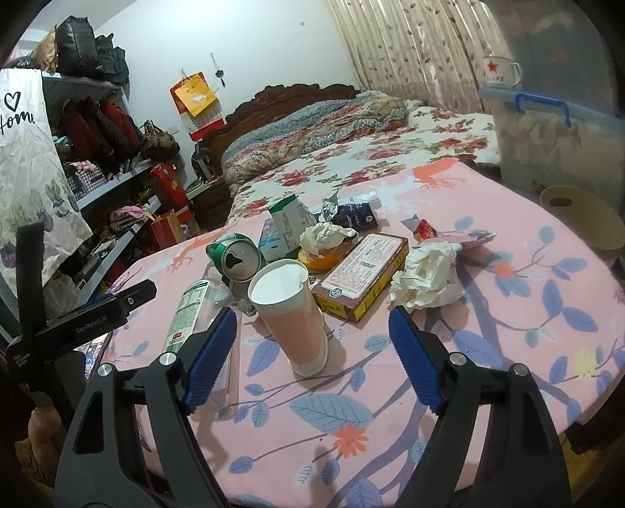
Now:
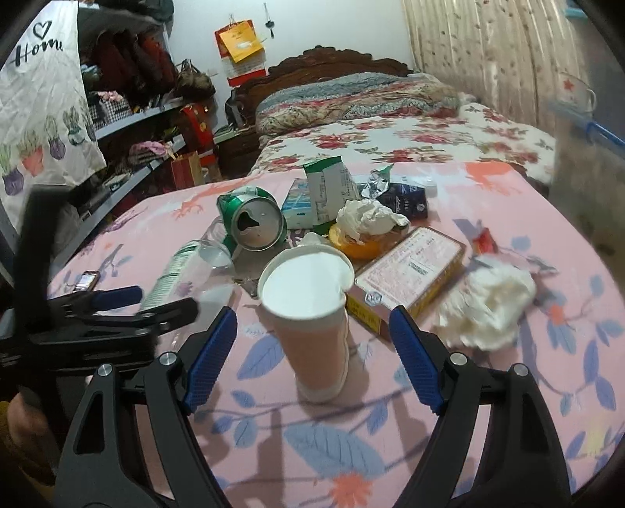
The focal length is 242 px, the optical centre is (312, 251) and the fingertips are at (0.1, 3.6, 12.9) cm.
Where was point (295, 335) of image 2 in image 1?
[274, 319]
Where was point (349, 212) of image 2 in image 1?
[307, 235]
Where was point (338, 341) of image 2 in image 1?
[308, 321]
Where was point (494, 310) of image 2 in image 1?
[425, 276]
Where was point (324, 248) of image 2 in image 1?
[289, 261]
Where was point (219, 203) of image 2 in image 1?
[208, 251]
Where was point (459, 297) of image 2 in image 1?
[397, 275]
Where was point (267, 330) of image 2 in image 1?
[264, 337]
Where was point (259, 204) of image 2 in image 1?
[240, 245]
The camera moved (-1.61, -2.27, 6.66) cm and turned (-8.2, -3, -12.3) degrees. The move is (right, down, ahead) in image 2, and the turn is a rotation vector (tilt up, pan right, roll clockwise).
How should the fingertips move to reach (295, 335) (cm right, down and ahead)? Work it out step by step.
Match in image 1: (274, 319)
Lens distortion: small
Corrected for the turn = (274, 319) rotated by (8.2, 3, 12.3) degrees = (278, 275)
Shift in y = 275 - 335 = -60 px
Pixels from centre = 275 - 251 = 24 px
Depth = (focal length × move down - pixels from centre × move ahead) / shift = (242 × (-2.27) - 24 × 6.66) / (-60) = (-549.34 - 159.84) / (-60) = -709.18 / (-60) = 11.8 cm
Right of the camera ≈ -0.9 cm
Down from the camera ≈ 4.3 cm
Offset = (right, down, depth) - fingertips = (-0.9, 4.3, 11.8) - (0.1, 3.6, 12.9) = (-1.0, 0.7, -1.1) cm
Would the fingertips close on that exact spot? yes
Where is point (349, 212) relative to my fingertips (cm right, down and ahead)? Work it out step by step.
Match in image 1: (307, 235)
Lens distortion: small
Corrected for the turn = (307, 235) rotated by (8.2, 3, 12.3) degrees = (327, 201)
Shift in x = 327 - 349 = -22 px
Pixels from centre = 327 - 312 = 15 px
Depth = (focal length × move right - pixels from centre × move ahead) / shift = (242 × (-1.61) - 15 × 6.66) / (-22) = (-389.62 - 99.9) / (-22) = -489.52 / (-22) = 22.3 cm
Right of the camera = (x - centre x) × depth / focal length = (349 - 312) × 22.3 / 242 = 3.4 cm
Down from the camera = (y - centre y) × depth / focal length = (212 - 251) × 22.3 / 242 = -3.6 cm
Offset = (right, down, depth) - fingertips = (3.4, -3.6, 22.3) - (0.1, 3.6, 12.9) = (3.3, -7.2, 9.4) cm
Would the fingertips close on that exact spot? no
